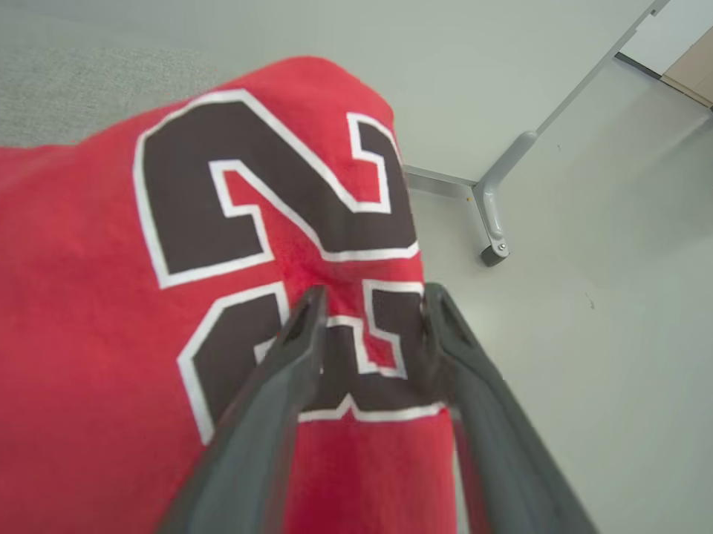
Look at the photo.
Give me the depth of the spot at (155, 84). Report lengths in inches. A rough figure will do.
I'd say 10 in.

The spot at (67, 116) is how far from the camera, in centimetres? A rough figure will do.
21 cm.

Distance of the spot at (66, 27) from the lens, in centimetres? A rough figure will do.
26 cm.

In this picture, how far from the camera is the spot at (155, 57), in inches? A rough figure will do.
11 in or so.

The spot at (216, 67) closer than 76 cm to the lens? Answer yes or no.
Yes.

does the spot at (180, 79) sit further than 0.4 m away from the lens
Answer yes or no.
No.

